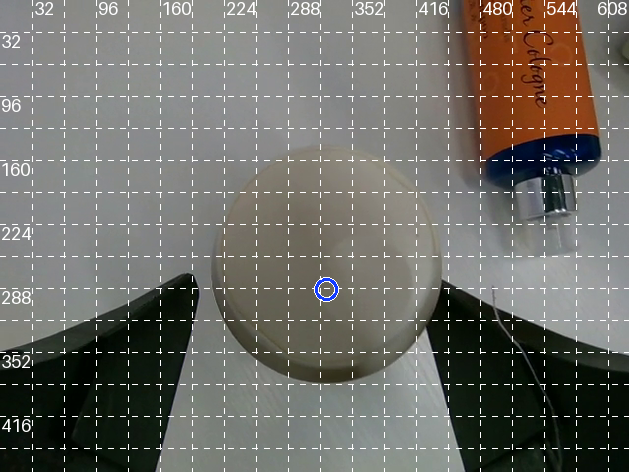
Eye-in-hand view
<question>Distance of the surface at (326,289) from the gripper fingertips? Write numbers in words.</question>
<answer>seven centimetres</answer>
